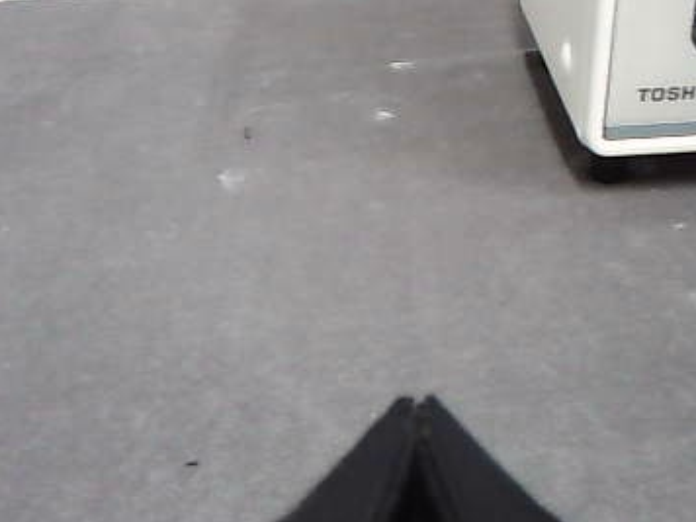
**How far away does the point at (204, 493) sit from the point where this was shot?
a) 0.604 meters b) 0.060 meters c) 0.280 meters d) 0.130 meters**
c

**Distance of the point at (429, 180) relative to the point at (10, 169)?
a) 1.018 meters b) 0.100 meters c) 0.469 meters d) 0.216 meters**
d

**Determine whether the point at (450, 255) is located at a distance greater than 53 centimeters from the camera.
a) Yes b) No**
b

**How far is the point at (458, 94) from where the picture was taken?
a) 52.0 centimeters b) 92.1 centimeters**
a

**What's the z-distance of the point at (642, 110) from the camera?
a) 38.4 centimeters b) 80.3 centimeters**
a

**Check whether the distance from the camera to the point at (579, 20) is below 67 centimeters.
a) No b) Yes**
b

